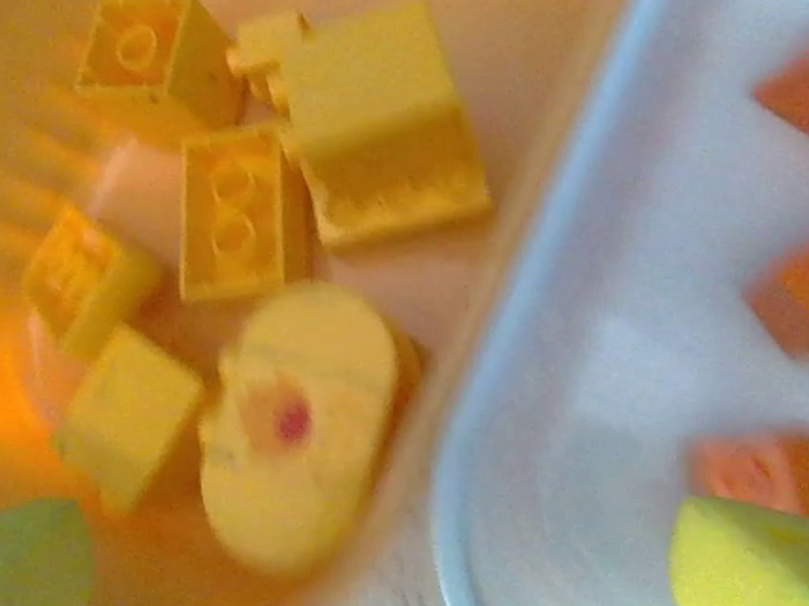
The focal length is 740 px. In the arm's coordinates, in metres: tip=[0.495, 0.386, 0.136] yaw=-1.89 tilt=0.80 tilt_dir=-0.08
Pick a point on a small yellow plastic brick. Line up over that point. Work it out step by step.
Small yellow plastic brick: at (89, 277)
Going straight down, the gripper lands at: (436, 523)
Error right in the picture: about -0.106 m
Error up in the picture: about 0.066 m
Picture right, in the arm's axes = (cos(yaw), sin(yaw)) = (cos(-1.89), sin(-1.89)) = (-0.314, -0.949)
Picture up, in the arm's axes = (-sin(yaw), cos(yaw)) = (0.949, -0.314)
Move = error right * picture right + error up * picture up = -0.106 * (-0.314, -0.949) + 0.066 * (0.949, -0.314) = (0.096, 0.080) m
Target = tip + move = (0.495, 0.386) + (0.096, 0.080) = (0.591, 0.466) m
Length of the move = sqrt(0.096^2 + 0.080^2) = 0.125 m
Lined up before moving (within 0.02 m)? 0.125 >= 0.02, so no
